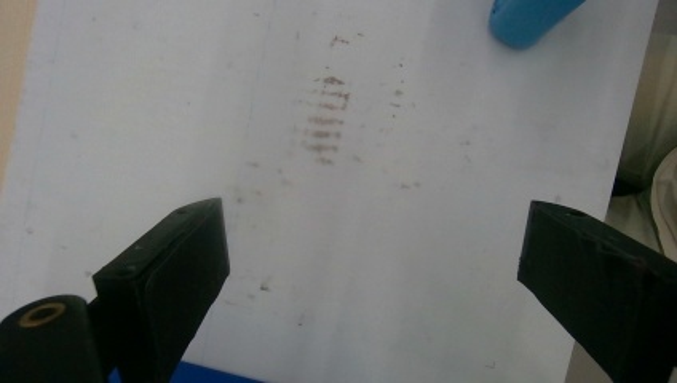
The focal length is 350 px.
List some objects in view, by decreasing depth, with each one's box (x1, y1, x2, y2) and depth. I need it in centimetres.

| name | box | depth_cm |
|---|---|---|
| white fabric | [651, 148, 677, 260] | 39.0 |
| blue plastic object | [489, 0, 584, 49] | 24.5 |

